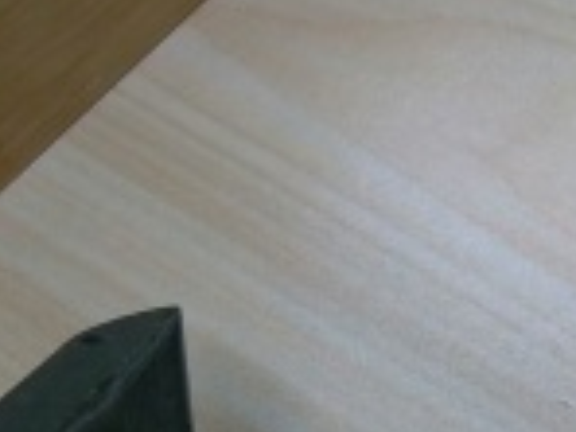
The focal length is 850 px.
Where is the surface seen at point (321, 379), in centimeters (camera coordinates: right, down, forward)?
(0.4, 2.1, 10.8)

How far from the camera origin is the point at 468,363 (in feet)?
0.347

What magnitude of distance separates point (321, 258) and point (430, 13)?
0.165 ft

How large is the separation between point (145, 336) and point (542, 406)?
4.9cm

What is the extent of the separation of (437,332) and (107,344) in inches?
1.77

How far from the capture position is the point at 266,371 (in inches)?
4.34

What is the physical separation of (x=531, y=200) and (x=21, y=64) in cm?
7.3

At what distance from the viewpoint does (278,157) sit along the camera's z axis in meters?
0.130

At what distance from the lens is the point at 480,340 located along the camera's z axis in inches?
4.23

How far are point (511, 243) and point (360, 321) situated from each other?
0.024 meters

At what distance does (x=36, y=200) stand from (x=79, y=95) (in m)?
0.018

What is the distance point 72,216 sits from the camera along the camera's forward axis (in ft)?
0.424

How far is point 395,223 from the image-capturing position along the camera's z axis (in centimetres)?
12.0

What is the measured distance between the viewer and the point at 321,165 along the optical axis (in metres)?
0.128

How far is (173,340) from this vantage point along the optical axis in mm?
87

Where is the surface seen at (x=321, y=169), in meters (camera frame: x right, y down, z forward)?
(0.005, -0.007, 0.128)

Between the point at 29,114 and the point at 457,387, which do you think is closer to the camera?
the point at 457,387

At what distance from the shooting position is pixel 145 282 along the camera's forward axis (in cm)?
12.1

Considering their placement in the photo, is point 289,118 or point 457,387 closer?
point 457,387

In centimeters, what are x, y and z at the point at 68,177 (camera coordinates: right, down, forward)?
(-3.1, -0.5, 13.4)
